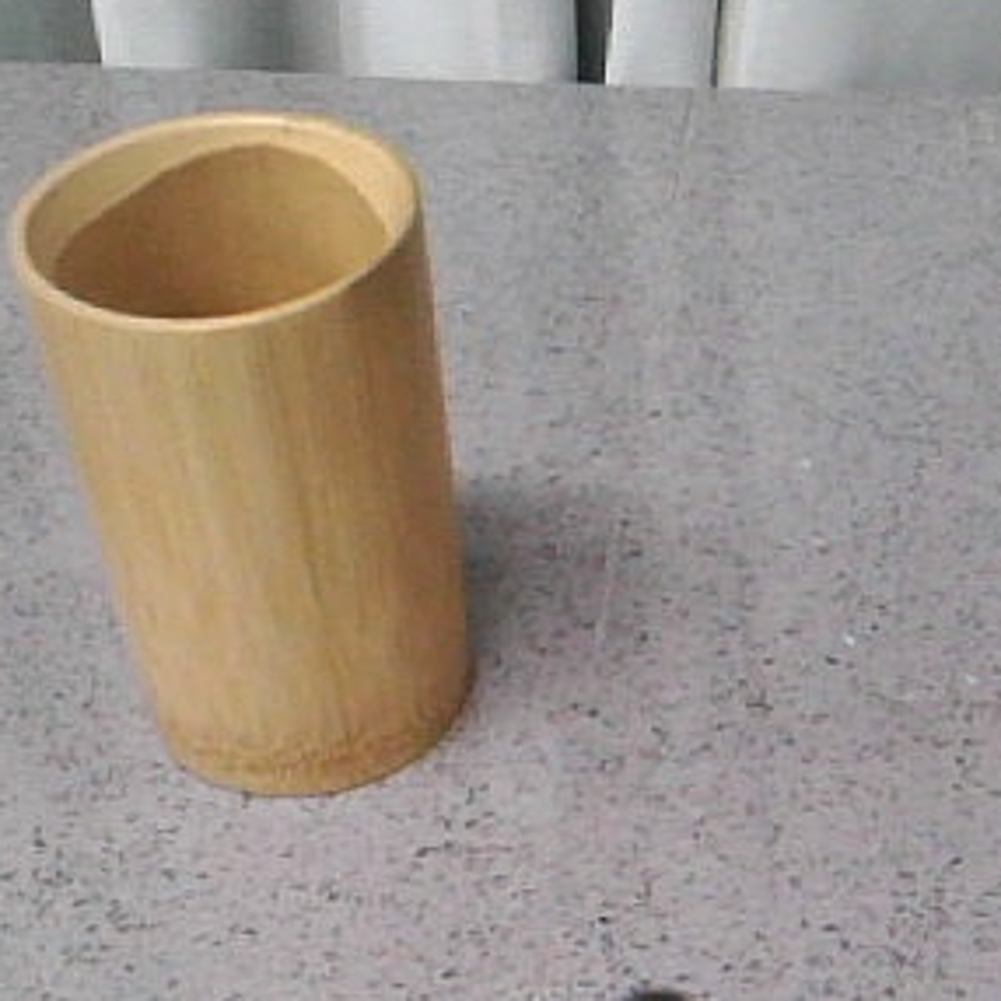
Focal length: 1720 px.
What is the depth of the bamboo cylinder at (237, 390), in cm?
36.8
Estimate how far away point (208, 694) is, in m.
0.370
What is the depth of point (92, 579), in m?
0.448
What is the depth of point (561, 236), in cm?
56.8
